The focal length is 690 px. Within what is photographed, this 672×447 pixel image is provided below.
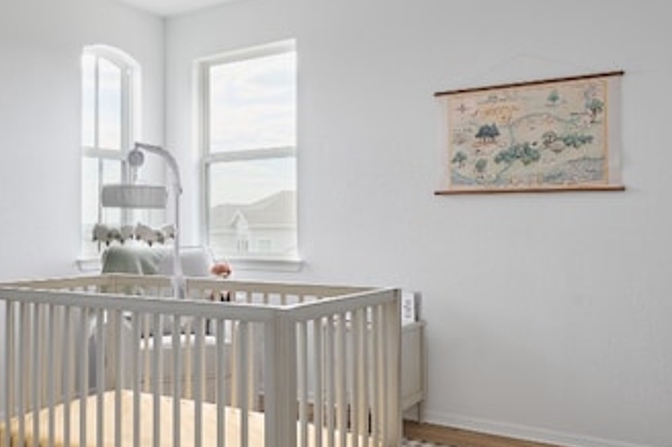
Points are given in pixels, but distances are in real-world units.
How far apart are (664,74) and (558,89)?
424 mm

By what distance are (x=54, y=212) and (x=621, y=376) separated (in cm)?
308

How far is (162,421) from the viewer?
2.12 metres

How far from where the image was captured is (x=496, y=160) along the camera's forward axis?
12.0 feet

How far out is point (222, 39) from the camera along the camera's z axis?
4.48 metres

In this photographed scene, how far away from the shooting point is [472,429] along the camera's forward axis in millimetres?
3706

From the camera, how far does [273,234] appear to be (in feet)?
14.3

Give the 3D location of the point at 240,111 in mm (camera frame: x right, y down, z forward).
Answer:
(-641, -732, 4523)

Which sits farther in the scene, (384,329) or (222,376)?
(384,329)

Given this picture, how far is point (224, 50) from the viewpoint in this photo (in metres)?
4.47

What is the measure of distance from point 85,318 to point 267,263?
231 centimetres

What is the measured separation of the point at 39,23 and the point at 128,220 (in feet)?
4.34

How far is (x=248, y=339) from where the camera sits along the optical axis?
5.47ft

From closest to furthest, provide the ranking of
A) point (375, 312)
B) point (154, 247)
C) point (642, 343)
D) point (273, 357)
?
1. point (273, 357)
2. point (375, 312)
3. point (642, 343)
4. point (154, 247)

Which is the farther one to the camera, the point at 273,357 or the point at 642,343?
the point at 642,343

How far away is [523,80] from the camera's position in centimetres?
363

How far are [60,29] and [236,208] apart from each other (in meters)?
1.54

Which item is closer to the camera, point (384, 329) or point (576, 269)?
point (384, 329)

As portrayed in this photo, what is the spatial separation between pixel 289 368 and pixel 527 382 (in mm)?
2267

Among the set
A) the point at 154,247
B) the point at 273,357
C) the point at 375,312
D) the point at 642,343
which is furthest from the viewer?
the point at 154,247

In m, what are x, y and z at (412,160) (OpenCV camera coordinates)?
(0.39, -0.33, 3.88)

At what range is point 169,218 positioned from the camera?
15.5ft

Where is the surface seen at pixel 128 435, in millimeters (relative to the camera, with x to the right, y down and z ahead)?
(-644, 659, 2020)
